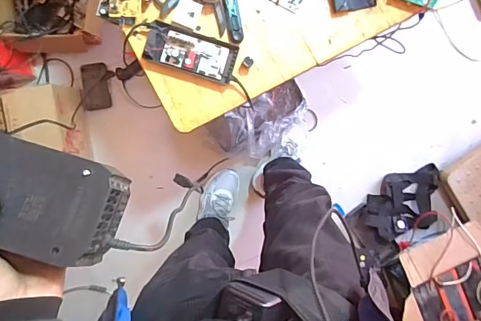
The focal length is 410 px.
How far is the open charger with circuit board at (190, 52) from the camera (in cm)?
82.3
